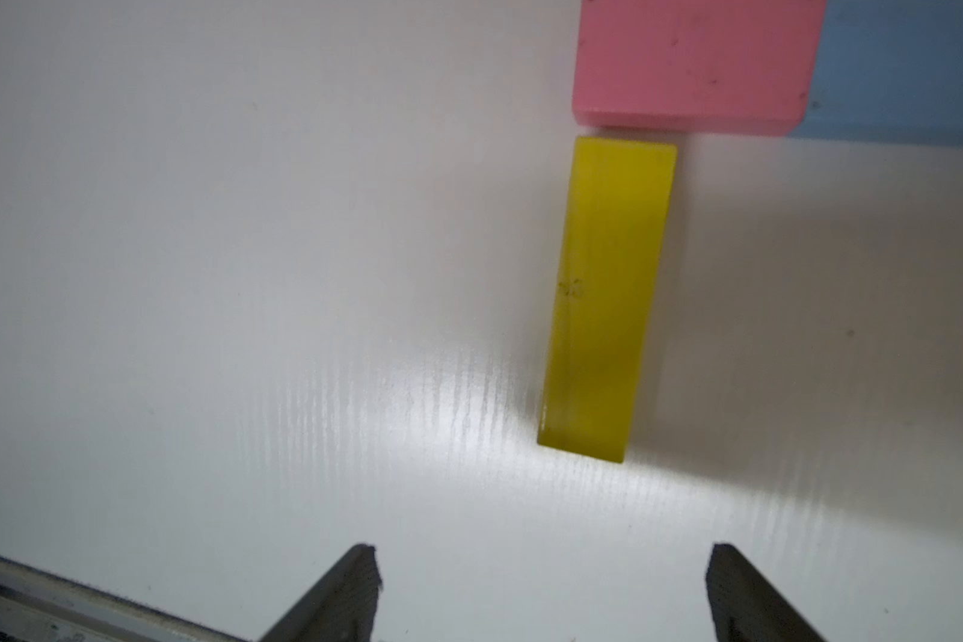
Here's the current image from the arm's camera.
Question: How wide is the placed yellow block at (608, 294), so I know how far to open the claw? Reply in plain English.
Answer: Side to side, the width of the placed yellow block at (608, 294) is about 2.9 cm.

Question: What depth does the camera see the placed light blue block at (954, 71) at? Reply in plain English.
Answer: The z-distance from the camera to the placed light blue block at (954, 71) is 9.9 cm.

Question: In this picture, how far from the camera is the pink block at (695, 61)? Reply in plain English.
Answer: Looking through the camera, the pink block at (695, 61) is about 10.7 cm away.

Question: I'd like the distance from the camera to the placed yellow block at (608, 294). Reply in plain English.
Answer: In camera coordinates, the placed yellow block at (608, 294) has a depth of 12.2 cm.

